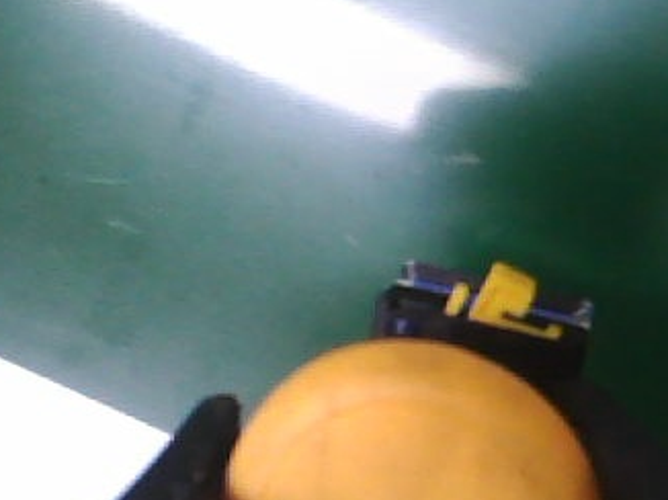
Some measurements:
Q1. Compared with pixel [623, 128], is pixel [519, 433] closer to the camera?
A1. yes

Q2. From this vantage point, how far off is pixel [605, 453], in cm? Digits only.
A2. 9.5

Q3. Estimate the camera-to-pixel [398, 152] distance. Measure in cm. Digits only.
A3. 19.7

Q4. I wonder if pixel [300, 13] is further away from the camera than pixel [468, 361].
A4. yes

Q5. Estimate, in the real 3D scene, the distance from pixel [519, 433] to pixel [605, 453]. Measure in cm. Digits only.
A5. 0.9

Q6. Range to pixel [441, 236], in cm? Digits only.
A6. 19.8

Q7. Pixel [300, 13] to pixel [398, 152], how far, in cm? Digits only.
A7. 3.4

